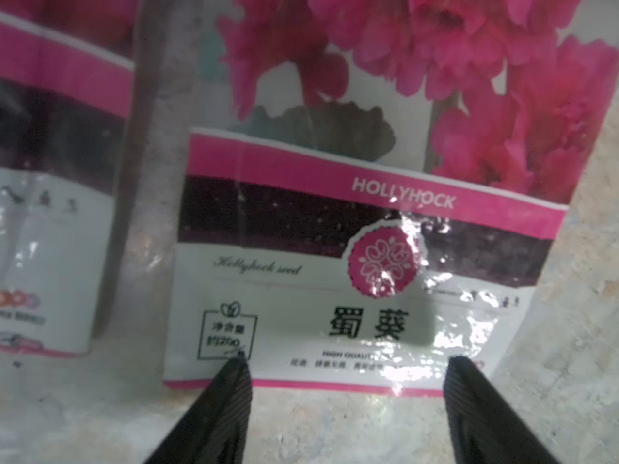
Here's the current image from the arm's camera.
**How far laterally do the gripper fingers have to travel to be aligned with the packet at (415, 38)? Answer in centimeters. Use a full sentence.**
In the left-right direction, the packet at (415, 38) is displaced from the claw by 1.7 centimeters to the right.

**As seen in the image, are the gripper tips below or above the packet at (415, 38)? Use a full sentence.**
In the image, the gripper tips are below the packet at (415, 38).

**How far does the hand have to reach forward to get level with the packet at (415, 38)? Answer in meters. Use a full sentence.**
Along the gripper's pointing direction, the packet at (415, 38) lies ahead of the fingertips by 0.023 meters.

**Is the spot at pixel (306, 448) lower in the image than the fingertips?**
Yes.

